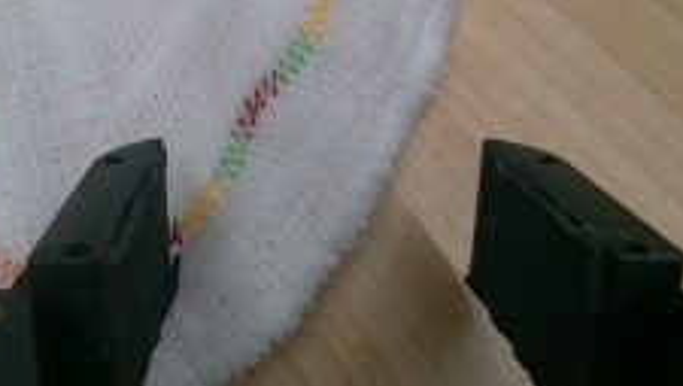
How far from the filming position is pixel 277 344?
0.353 ft

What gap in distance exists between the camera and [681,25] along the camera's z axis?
0.144m

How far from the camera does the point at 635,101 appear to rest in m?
0.136

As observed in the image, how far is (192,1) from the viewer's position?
0.407 ft

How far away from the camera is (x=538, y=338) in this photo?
0.270 feet

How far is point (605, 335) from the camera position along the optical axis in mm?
71

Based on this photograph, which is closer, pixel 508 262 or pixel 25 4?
pixel 508 262

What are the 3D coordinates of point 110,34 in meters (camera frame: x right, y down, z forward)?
(-0.044, -0.030, 0.119)

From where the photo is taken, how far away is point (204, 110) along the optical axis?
0.117m

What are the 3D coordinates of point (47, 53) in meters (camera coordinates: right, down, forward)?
(-0.054, -0.026, 0.115)

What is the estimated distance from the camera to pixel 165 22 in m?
0.121

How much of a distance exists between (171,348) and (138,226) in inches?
1.47

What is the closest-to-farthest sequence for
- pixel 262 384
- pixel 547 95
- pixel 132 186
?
1. pixel 132 186
2. pixel 262 384
3. pixel 547 95

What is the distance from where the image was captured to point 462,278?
0.384ft

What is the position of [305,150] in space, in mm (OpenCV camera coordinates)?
(-7, -8, 119)

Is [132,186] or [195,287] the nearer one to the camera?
[132,186]

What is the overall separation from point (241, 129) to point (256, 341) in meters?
0.037

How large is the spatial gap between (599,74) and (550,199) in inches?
2.63

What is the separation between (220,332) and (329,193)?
0.030 m

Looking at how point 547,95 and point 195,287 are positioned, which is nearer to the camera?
point 195,287

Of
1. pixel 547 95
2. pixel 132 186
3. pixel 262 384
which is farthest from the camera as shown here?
pixel 547 95

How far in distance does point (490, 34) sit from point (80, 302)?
100 millimetres

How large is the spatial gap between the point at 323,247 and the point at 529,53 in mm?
59
